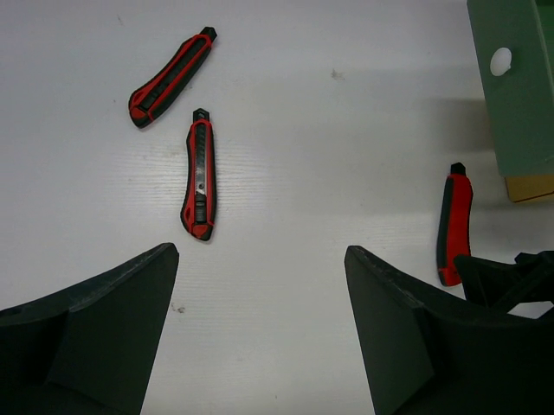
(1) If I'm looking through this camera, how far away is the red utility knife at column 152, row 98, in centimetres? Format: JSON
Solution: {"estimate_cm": 40.2}
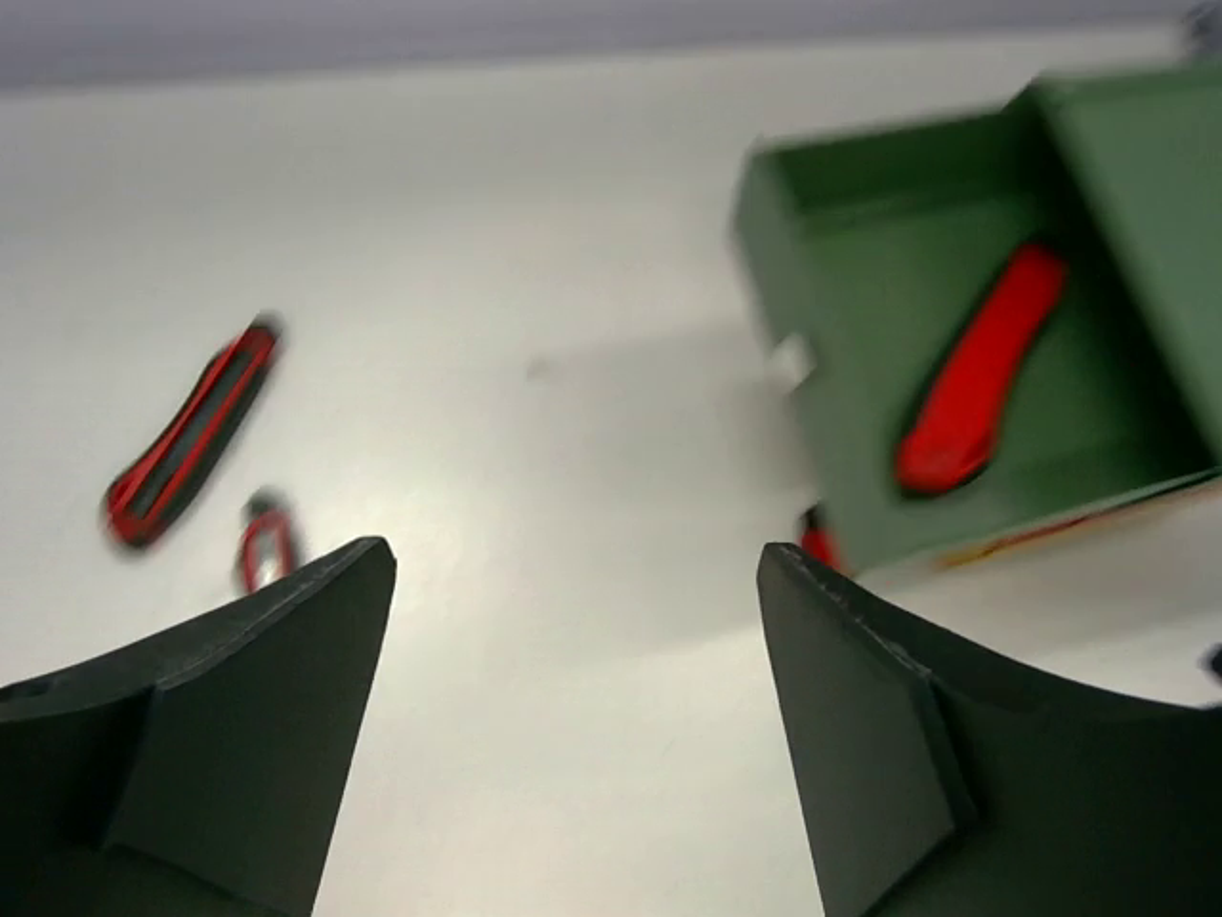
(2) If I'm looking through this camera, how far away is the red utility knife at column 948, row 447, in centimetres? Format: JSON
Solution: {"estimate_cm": 31.4}
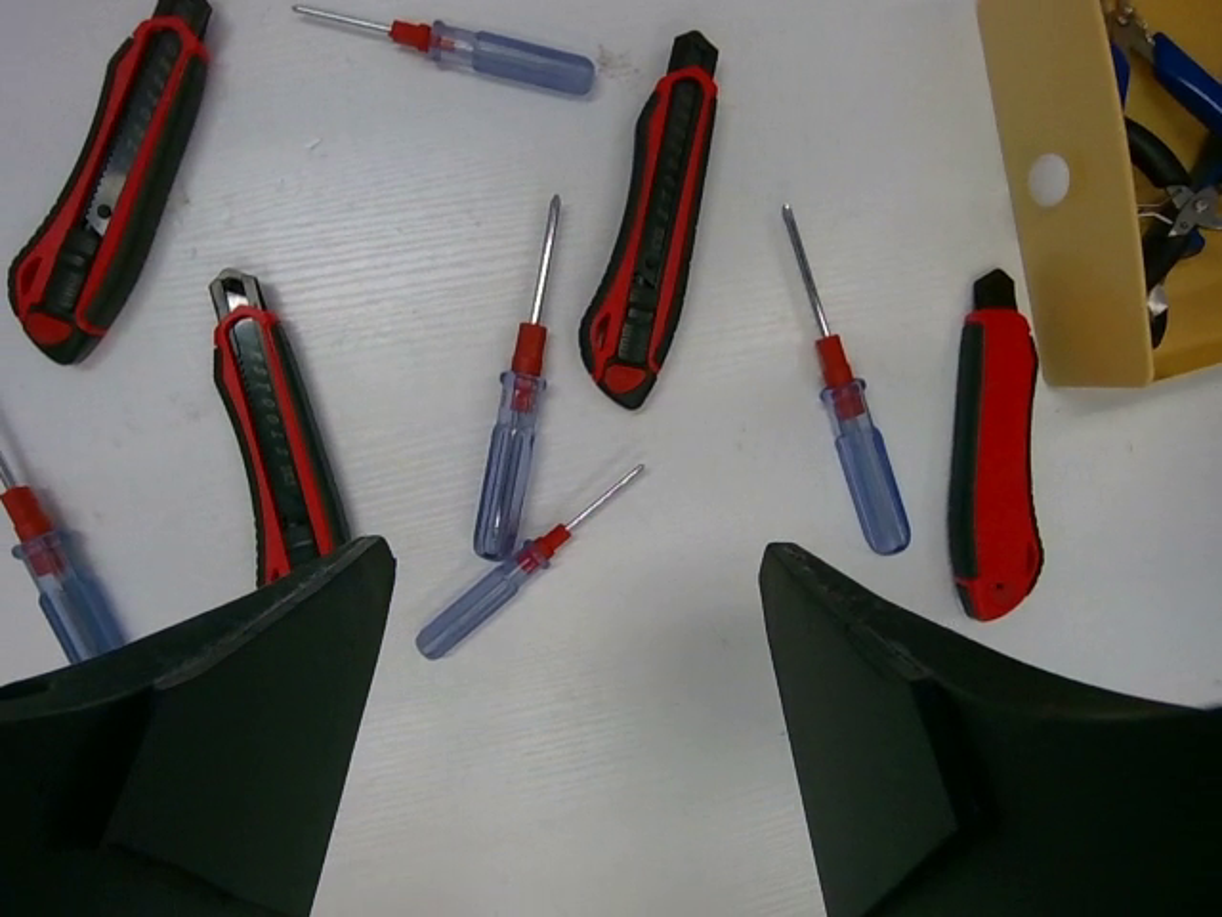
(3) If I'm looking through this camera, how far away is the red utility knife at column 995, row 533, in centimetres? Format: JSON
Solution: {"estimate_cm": 33.6}
